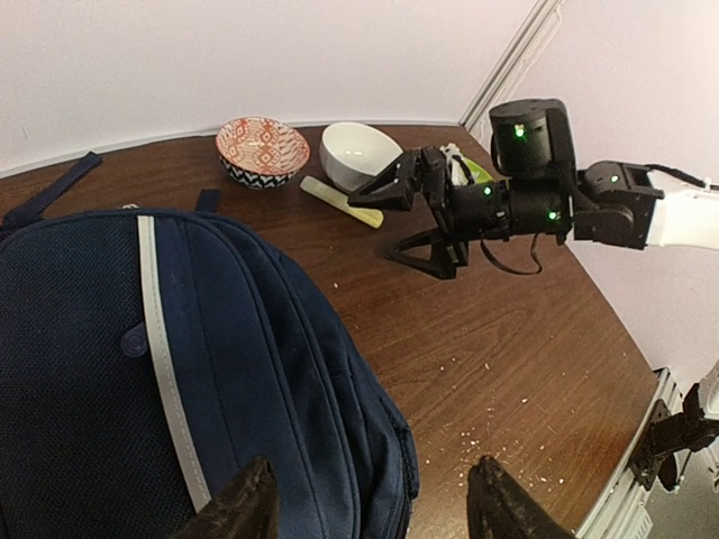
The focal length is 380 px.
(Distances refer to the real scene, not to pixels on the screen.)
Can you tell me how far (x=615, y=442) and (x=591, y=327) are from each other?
20.7 cm

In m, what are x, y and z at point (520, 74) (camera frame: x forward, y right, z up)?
(0.721, 0.342, 0.465)

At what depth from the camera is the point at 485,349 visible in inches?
17.87

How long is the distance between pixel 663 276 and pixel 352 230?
613 millimetres

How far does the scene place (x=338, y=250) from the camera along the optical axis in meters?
0.453

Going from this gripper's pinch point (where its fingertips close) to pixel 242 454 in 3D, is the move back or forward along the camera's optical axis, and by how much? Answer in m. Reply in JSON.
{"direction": "forward", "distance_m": 0.064}

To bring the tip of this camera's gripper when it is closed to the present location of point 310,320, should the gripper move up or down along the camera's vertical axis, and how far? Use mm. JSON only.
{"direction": "up", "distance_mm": 30}

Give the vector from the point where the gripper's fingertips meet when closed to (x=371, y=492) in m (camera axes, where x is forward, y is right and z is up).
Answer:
(0.104, 0.000, -0.070)

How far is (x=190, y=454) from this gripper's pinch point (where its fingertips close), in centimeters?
9.8

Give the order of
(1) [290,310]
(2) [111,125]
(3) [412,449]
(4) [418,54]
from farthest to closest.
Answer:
(4) [418,54] → (2) [111,125] → (3) [412,449] → (1) [290,310]

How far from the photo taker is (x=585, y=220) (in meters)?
0.281

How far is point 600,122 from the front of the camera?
0.618 meters

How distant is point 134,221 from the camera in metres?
0.181

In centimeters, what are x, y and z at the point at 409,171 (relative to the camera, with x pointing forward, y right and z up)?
(33.1, 3.6, 9.9)

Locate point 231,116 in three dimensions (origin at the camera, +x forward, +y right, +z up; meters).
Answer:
(0.511, -0.208, 0.249)

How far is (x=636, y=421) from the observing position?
49.4 cm

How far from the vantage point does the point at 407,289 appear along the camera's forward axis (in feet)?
1.507

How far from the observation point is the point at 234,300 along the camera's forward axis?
7.41 inches

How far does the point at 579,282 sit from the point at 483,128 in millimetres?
435

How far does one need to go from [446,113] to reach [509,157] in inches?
22.91

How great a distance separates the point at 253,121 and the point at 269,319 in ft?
1.162

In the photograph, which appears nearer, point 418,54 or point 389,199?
point 389,199

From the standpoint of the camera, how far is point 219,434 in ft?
0.512

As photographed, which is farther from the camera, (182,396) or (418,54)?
(418,54)

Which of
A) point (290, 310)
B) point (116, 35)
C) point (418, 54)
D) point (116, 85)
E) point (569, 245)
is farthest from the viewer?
point (569, 245)

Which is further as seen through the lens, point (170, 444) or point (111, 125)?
point (111, 125)

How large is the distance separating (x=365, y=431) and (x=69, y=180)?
448 millimetres
